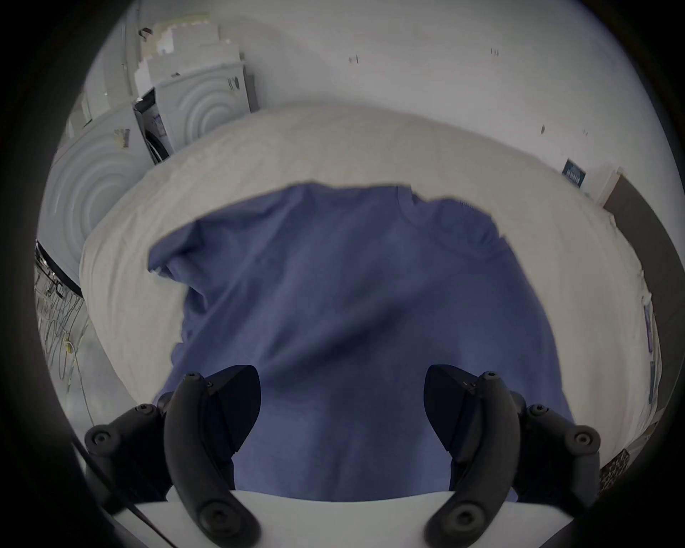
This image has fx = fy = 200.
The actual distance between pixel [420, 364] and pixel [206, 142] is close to 800 mm.
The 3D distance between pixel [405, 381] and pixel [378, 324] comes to 51 mm.
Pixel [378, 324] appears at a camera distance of 160 mm.
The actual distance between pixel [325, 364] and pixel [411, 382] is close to 67 mm.
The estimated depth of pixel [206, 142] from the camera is 477 mm.
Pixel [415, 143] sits 386 mm from the camera.
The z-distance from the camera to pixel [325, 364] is 143 mm.
